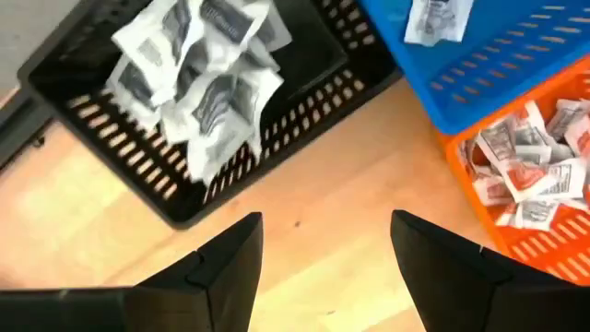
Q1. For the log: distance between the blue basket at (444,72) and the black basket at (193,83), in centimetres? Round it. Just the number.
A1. 15

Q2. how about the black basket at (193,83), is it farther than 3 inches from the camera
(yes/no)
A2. yes

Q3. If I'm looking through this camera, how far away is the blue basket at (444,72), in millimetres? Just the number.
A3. 184

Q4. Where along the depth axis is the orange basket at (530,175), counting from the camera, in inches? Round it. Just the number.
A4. 8

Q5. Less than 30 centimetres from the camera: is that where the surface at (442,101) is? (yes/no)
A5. yes

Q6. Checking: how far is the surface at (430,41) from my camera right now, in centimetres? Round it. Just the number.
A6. 17

